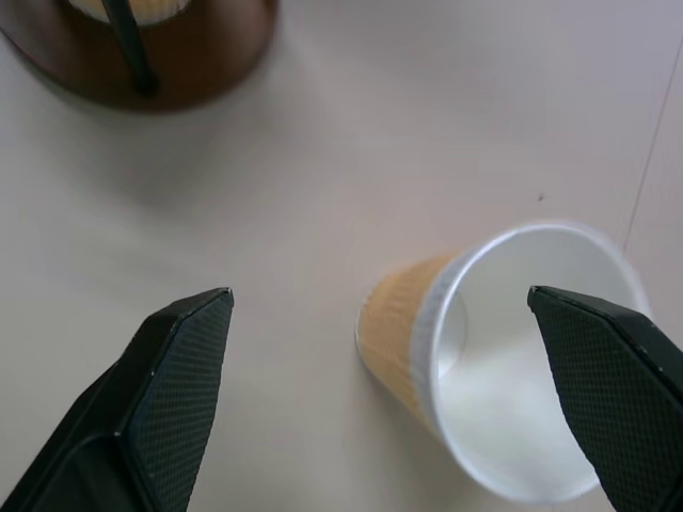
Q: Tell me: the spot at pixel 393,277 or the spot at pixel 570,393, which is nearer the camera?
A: spot at pixel 570,393
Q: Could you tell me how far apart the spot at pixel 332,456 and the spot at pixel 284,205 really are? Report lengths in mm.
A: 113
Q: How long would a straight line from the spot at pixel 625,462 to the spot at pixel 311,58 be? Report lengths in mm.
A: 180
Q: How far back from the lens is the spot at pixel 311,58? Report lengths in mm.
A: 187
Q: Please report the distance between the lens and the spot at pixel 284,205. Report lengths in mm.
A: 183
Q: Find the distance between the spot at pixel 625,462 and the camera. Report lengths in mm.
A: 69
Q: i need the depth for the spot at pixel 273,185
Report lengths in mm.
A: 182
